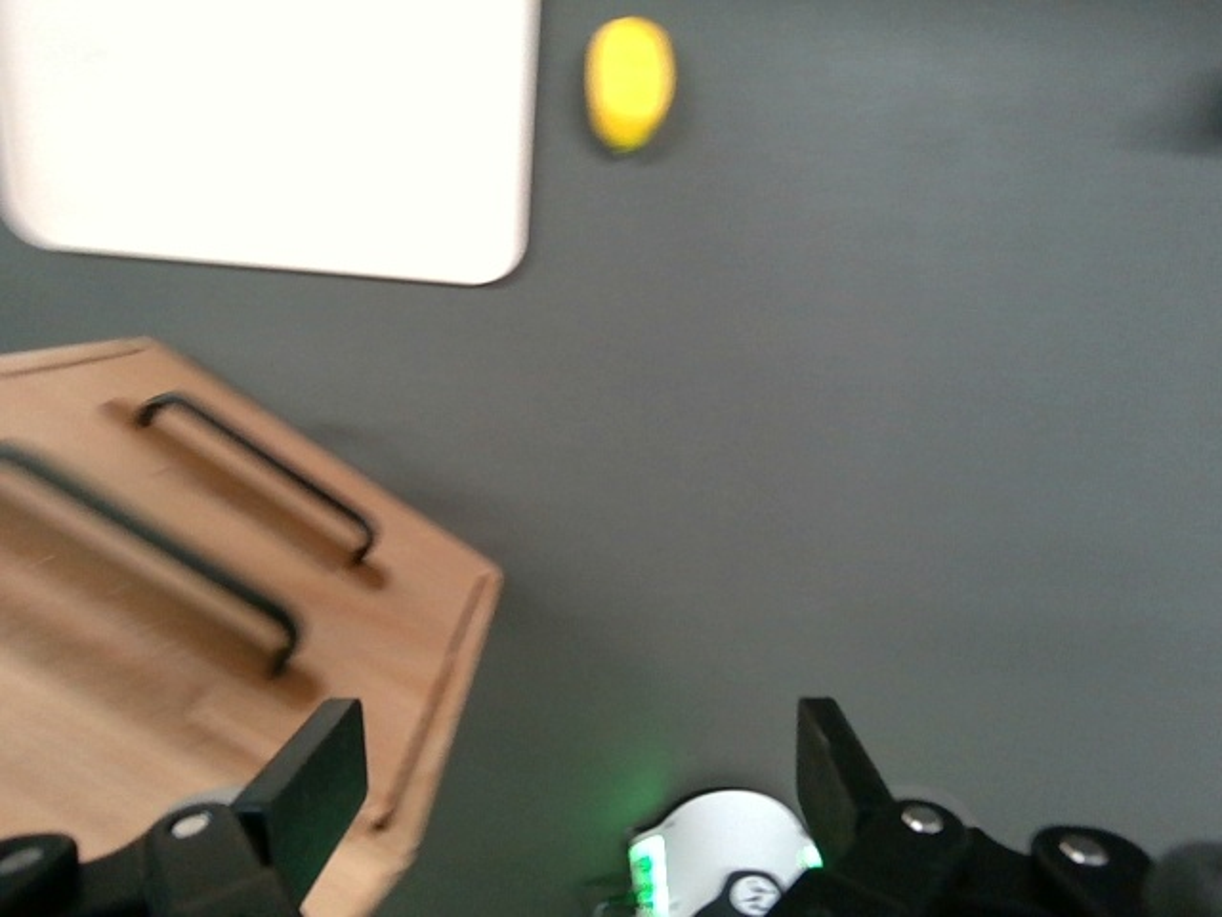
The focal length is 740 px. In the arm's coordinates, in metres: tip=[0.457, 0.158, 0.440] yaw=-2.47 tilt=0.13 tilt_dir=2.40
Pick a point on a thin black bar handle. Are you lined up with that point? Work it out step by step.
Thin black bar handle: pixel (172, 400)
Going straight down, the gripper lands at: (597, 379)
Gap right in the image ~ -0.275 m
Gap up in the image ~ 0.011 m, ignoring height (the point only appears below the landing spot because of the viewpoint)
Image right, in the arm's axes = (cos(yaw), sin(yaw)) = (cos(-2.47), sin(-2.47)) = (-0.783, -0.622)
Image up, in the arm's axes = (-sin(yaw), cos(yaw)) = (0.622, -0.783)
Move = gap right * image right + gap up * image up = -0.275 * (-0.783, -0.622) + 0.011 * (0.622, -0.783) = (0.222, 0.162) m
Target = tip + move = (0.457, 0.158) + (0.222, 0.162) = (0.679, 0.320) m
Distance to move = sqrt(0.222**2 + 0.162**2) = 0.275 m
Lined up (within 0.02 m)? 0.275 >= 0.02, so no
